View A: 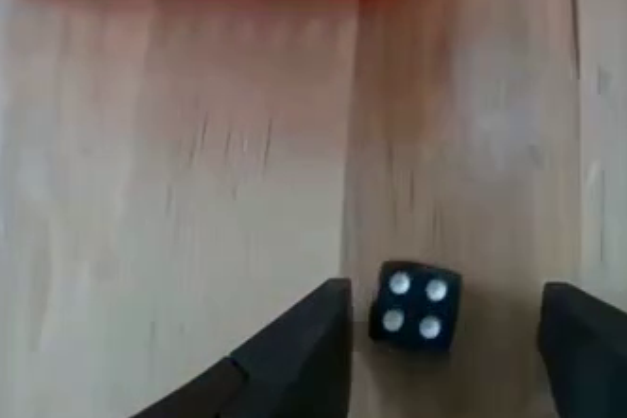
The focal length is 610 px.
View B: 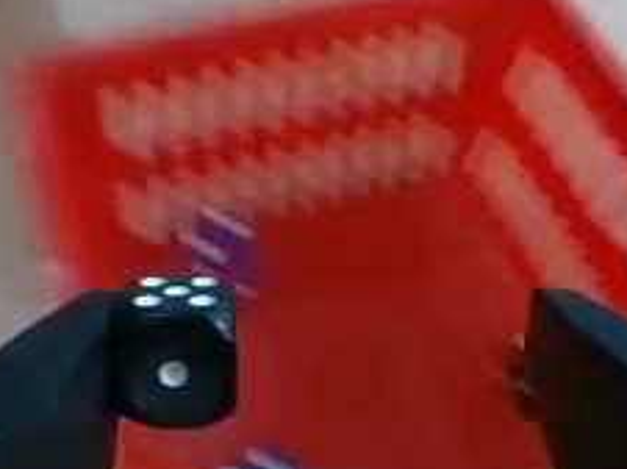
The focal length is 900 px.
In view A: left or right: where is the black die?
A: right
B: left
A
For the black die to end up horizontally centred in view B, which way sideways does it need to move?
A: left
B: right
B
